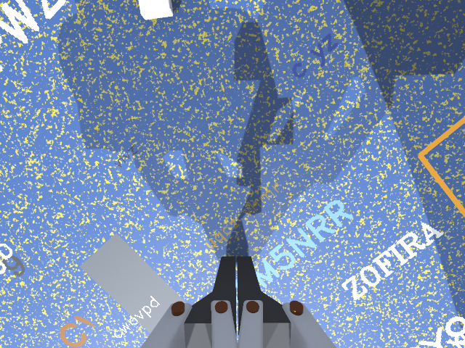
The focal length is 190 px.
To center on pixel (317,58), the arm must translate right.
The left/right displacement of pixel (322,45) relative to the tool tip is 4.1 centimetres right.
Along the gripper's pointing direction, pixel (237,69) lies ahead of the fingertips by 0.8 centimetres.
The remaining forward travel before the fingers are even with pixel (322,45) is 0.9 centimetres.
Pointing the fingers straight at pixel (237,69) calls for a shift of 0.0 centimetres right and 10.0 centimetres up.
